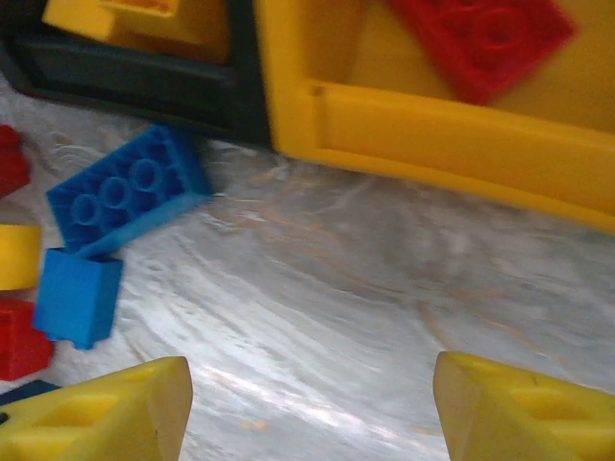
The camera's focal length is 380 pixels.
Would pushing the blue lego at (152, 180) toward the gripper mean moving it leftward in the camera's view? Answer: no
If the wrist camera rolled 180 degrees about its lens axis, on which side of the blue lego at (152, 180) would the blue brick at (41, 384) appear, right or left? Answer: right
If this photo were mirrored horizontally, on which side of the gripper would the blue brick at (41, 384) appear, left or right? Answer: right
